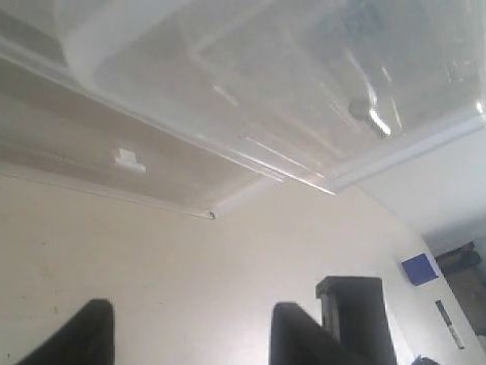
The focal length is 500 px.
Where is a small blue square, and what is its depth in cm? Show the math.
Position in the image: (418, 269)
Endpoints: (413, 257), (425, 282)
Apparent span = sqrt((425 - 413)^2 + (282 - 257)^2) = 28 px
True span: about 6.8 cm
Distance = focal length * true span / apparent span = 500 * 6.8 / 28 = 121.4 cm
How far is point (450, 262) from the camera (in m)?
3.062
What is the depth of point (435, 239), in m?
2.136
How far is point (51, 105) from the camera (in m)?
0.263
